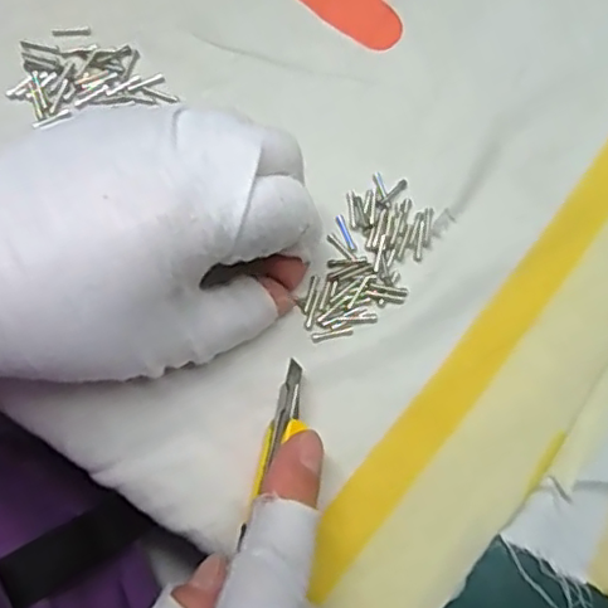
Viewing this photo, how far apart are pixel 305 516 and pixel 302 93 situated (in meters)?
0.162

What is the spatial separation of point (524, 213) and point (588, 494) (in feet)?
0.348

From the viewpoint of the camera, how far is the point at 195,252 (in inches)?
8.13

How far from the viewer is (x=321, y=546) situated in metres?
0.243

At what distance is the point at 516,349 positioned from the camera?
257mm

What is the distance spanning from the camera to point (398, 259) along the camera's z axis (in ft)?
0.872

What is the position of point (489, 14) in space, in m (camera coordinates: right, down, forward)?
(0.079, -0.123, 0.292)

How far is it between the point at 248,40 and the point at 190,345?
5.27 inches

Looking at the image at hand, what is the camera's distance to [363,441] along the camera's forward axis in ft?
0.819

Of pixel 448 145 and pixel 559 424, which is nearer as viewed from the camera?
pixel 559 424

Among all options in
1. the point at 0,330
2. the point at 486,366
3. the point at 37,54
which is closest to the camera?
the point at 0,330

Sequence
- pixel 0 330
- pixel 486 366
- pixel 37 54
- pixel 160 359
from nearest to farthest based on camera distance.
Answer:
pixel 0 330 < pixel 160 359 < pixel 486 366 < pixel 37 54

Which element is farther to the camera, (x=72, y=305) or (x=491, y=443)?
(x=491, y=443)

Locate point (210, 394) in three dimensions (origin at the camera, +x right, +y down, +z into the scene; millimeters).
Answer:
(-32, 31, 256)

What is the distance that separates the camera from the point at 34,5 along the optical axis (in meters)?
0.288

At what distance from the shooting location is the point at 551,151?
27.6 centimetres

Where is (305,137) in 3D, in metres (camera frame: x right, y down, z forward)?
(0.001, -0.065, 0.277)

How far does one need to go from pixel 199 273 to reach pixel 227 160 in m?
0.035

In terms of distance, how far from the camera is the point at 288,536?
0.684 ft

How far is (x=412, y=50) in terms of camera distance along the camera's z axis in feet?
0.944

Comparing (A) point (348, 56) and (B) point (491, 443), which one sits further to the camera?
(A) point (348, 56)

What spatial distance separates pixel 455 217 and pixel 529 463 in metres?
0.095

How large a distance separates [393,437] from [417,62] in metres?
0.152
